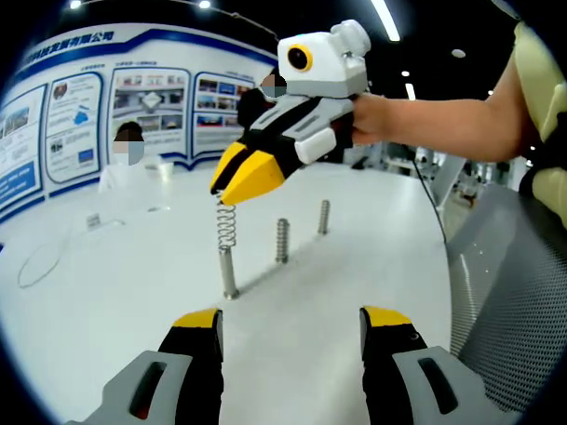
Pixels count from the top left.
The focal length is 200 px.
Operator: How much more distant than the point at (299,164) is the point at (360,221)?
(A) 52 mm
(B) 146 mm
(C) 245 mm
(D) 87 mm
Robot: C
Operator: please estimate depth for the point at (210,232)
(A) 328 mm
(B) 588 mm
(C) 183 mm
(D) 1054 mm
Robot: A
Operator: The point at (293,100) or the point at (154,267), farther from camera?
(A) the point at (154,267)
(B) the point at (293,100)
Robot: A
Operator: What is the Euclidean distance between the point at (210,232) and the point at (293,100)?
(A) 252 mm
(B) 423 mm
Robot: A
Operator: How much is the distance from the point at (319,342) to the point at (386,298)?
(A) 97 mm
(B) 67 mm
(C) 46 mm
Robot: A
Operator: Quick one: depth of the point at (386,298)?
(A) 183 mm
(B) 329 mm
Robot: A
